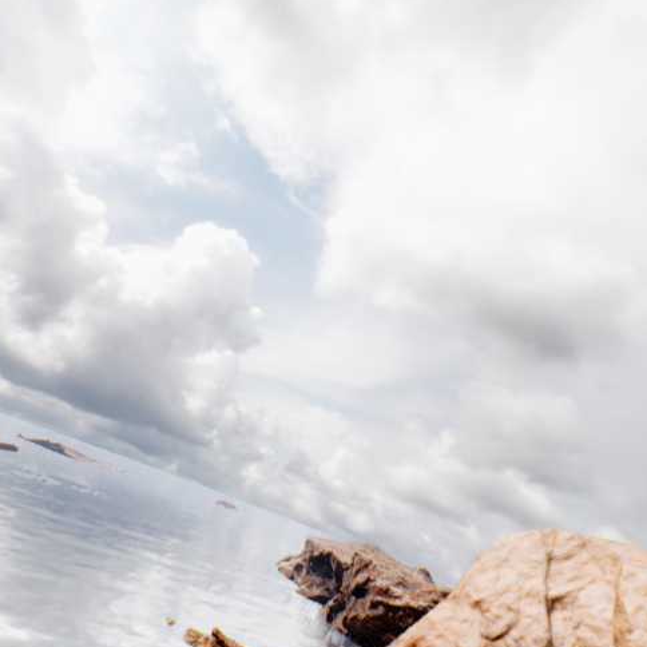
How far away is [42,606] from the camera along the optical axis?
179 ft

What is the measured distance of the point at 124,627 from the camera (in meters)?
58.2

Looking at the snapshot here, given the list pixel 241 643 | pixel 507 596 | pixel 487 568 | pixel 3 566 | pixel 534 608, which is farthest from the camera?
pixel 241 643

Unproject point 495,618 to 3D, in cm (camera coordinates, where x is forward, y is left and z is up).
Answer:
(4153, -1471, -2584)

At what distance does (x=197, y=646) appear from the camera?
61.2m

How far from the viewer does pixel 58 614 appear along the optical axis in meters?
54.2

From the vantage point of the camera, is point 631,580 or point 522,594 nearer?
point 631,580

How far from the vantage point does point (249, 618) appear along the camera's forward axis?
8275 centimetres

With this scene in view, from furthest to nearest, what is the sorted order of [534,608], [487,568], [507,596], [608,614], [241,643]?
[241,643], [487,568], [507,596], [534,608], [608,614]

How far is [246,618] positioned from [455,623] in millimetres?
53819

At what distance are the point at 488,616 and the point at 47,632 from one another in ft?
156

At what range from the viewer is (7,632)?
45.7 m

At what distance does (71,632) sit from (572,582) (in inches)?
2134

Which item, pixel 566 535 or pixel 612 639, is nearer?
pixel 612 639

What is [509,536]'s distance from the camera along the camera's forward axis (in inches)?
1903

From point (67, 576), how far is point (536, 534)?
6779 centimetres

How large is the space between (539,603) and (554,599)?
4.31 feet

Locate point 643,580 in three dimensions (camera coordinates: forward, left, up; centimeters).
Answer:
(3204, -2099, -1696)

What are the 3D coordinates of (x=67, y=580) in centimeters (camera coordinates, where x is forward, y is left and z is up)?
(6564, 4001, -3931)

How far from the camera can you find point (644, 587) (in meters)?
31.7

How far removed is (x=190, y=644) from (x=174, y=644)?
2.78m

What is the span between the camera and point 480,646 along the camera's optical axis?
133 ft

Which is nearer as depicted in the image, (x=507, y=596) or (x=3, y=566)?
(x=507, y=596)
